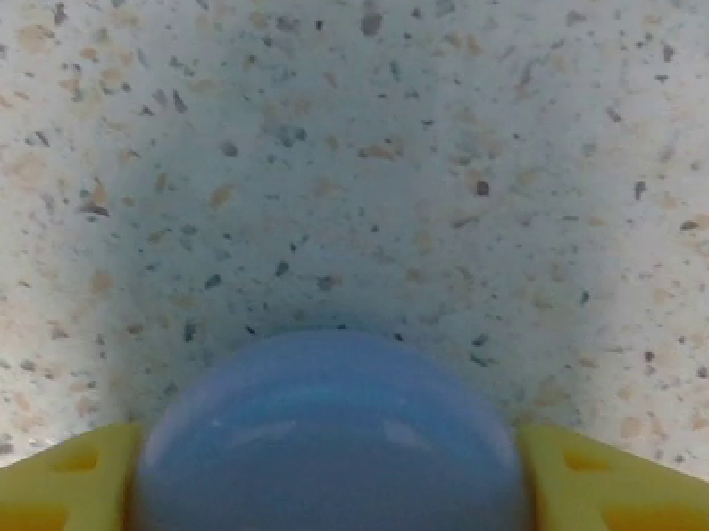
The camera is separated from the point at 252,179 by 9.6 centimetres.
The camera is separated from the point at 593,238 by 10.0 centimetres.
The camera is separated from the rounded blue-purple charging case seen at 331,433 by 7.4 centimetres.
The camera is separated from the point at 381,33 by 9.1 centimetres.
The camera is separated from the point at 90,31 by 9.0 centimetres.
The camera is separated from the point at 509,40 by 9.2 centimetres.
